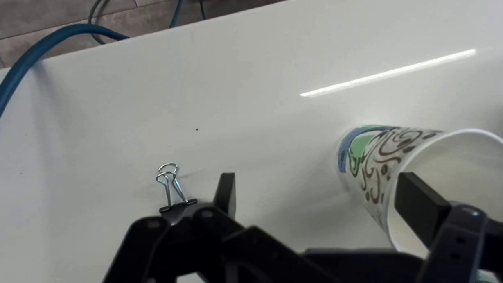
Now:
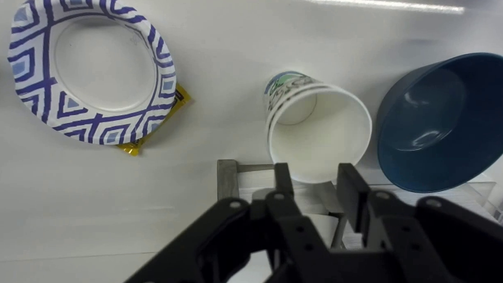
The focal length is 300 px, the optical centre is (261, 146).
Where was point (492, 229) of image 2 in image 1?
on the gripper
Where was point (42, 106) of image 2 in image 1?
out of view
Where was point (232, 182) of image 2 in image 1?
out of view
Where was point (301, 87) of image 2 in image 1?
moved
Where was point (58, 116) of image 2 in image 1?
out of view
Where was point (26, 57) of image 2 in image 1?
out of view
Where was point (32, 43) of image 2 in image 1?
out of view
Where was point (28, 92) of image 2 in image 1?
out of view
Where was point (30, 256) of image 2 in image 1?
out of view
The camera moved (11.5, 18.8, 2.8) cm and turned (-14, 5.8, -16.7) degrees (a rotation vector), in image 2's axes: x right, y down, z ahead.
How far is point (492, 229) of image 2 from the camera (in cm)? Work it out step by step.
Match in image 1: it moves with the camera, so can't triangulate
Depth: about 10.3 cm
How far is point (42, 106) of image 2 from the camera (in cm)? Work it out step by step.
Match in image 1: out of view, so can't triangulate
Depth: about 29.9 cm
